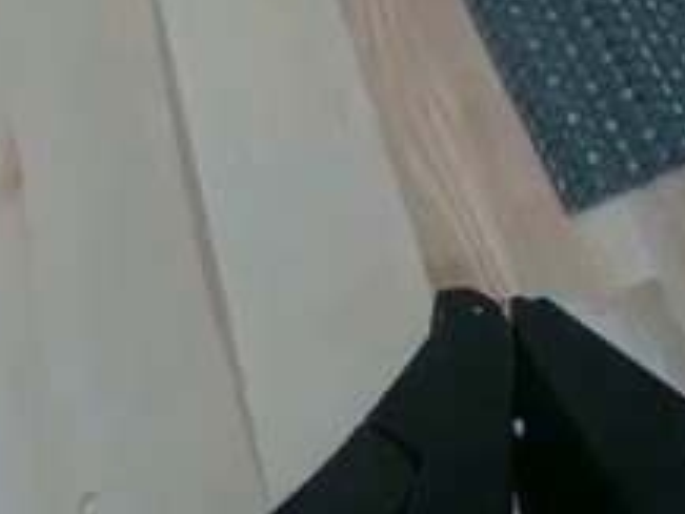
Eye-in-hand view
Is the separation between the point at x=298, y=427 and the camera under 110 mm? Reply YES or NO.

NO

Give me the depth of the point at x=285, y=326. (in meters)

0.216

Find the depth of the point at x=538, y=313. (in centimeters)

10.1

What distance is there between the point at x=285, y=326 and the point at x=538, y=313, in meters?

0.119

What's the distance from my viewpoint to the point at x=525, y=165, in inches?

8.4

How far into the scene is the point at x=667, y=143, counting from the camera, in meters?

0.206

